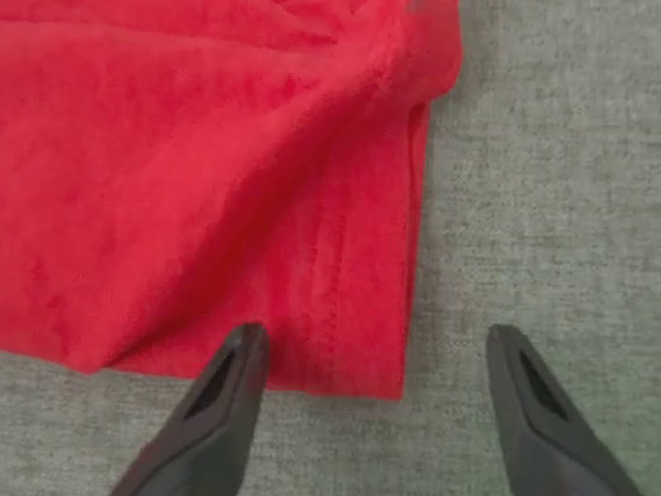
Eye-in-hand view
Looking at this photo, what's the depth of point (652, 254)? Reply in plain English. Maybe 4.3 inches.
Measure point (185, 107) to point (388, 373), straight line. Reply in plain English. That's roughly 2.6 inches.
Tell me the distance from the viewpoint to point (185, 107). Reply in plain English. About 4.7 inches.
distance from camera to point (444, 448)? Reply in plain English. It's about 4.2 inches away.
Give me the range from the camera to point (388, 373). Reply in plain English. I'd estimate 4.2 inches.
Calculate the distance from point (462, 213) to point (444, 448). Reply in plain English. I'd say 1.8 inches.
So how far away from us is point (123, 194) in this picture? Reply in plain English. Somewhere near 4.7 inches.
